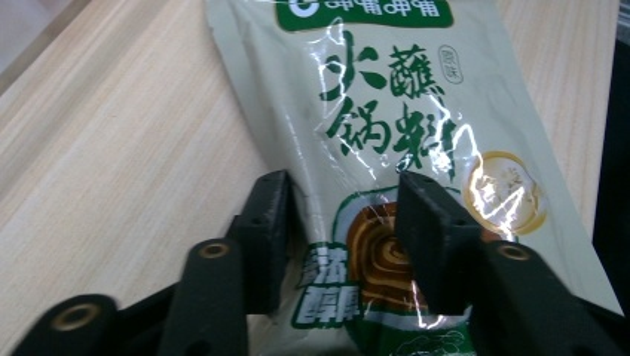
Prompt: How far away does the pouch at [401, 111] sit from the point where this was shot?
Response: Roughly 113 millimeters.

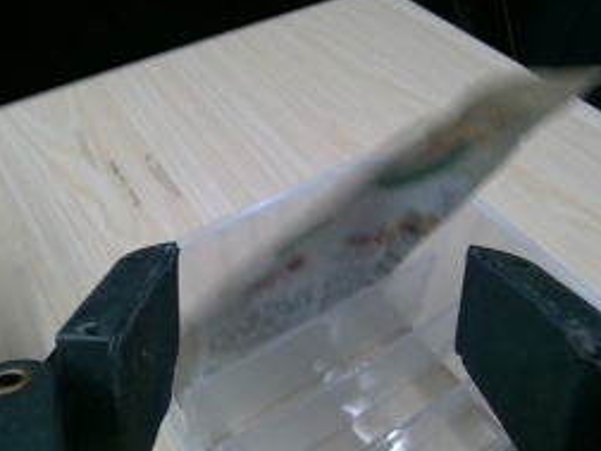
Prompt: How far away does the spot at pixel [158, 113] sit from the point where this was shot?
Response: Roughly 400 millimeters.

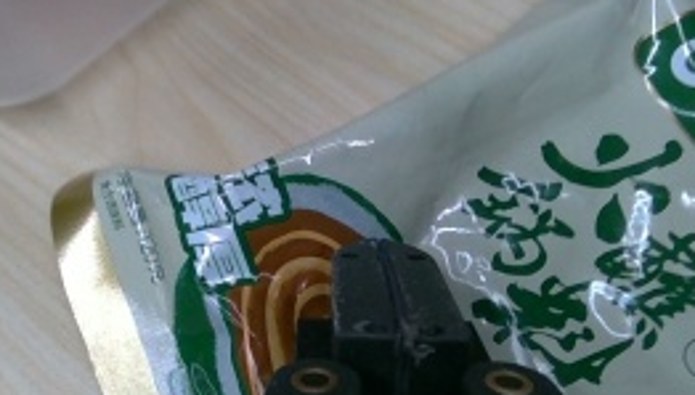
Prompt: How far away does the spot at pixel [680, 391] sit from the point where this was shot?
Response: Roughly 114 millimeters.

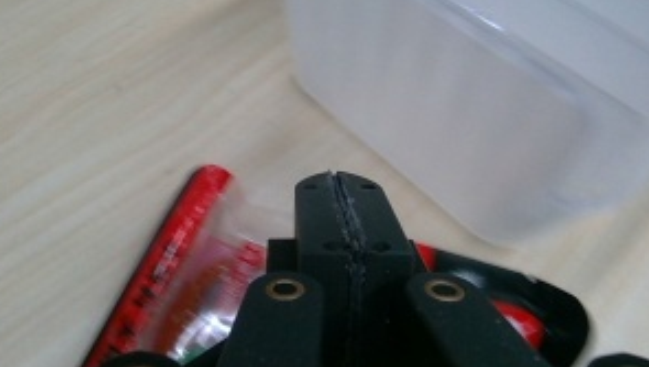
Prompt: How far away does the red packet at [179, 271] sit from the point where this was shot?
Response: Roughly 170 millimeters.

